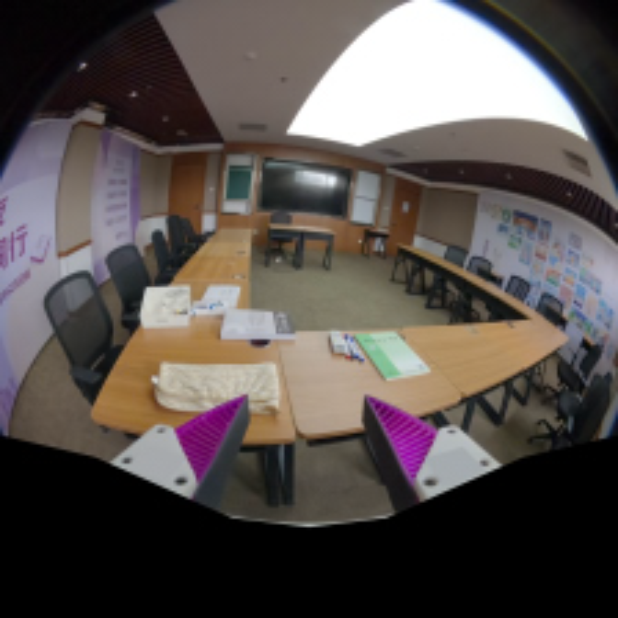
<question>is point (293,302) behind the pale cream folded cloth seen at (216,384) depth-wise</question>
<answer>Yes</answer>
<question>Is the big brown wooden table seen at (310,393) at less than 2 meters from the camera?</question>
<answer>Yes</answer>
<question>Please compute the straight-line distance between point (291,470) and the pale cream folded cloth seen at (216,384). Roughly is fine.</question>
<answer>Approx. 0.6 meters</answer>
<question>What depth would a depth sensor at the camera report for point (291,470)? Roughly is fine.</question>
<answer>Approx. 0.9 meters</answer>
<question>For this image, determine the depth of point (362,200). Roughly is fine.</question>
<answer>Approx. 6.0 meters</answer>
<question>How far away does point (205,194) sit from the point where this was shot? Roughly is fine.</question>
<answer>Approx. 5.0 meters</answer>
